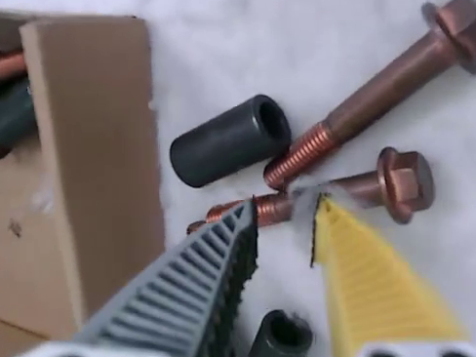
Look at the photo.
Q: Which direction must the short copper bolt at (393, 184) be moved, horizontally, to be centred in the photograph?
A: left
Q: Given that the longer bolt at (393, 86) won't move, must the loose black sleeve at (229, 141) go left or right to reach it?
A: right
